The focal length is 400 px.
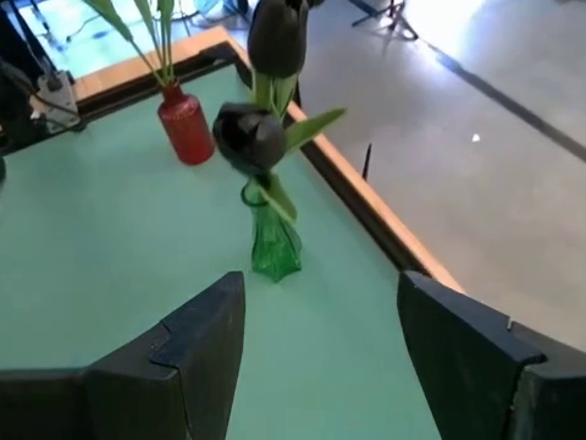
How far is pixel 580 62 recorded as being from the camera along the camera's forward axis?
1.970 m

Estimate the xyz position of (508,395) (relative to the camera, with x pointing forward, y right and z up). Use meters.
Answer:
(0.062, 0.034, -0.028)

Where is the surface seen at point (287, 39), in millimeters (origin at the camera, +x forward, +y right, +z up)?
(198, -3, 91)

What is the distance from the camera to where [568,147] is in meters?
1.653

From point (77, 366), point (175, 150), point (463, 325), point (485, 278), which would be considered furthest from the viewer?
point (485, 278)

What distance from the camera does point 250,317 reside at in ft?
1.449

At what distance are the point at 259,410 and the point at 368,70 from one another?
6.729 feet

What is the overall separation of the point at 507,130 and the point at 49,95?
175.3 cm

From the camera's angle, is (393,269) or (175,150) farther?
(175,150)

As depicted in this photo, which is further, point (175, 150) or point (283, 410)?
point (175, 150)

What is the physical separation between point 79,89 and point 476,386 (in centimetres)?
82.8

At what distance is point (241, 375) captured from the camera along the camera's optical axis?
1.327 ft

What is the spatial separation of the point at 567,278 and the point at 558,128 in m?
0.760

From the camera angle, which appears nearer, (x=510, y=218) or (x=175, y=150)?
(x=175, y=150)

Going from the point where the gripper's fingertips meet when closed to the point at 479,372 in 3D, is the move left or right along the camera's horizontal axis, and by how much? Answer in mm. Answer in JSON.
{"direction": "right", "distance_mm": 22}

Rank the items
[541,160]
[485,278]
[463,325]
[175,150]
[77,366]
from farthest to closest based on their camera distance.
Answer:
[541,160], [485,278], [175,150], [77,366], [463,325]

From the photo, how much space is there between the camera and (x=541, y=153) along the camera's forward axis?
165.1 centimetres

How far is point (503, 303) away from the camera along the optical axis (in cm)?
129.6

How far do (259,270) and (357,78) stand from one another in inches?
72.88

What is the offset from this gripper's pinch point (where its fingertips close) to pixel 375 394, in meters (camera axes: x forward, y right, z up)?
(0.271, 0.069, -0.149)

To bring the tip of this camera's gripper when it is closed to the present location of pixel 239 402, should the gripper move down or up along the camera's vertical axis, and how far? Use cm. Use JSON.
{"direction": "down", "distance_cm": 16.1}

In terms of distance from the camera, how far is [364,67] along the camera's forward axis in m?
2.143

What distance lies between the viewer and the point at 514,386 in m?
0.061

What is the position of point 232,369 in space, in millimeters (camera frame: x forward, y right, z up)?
(87, -13, -33)

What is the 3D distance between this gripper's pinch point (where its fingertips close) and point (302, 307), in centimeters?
34.2

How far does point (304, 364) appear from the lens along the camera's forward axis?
0.405 metres

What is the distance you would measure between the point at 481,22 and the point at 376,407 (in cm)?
253.9
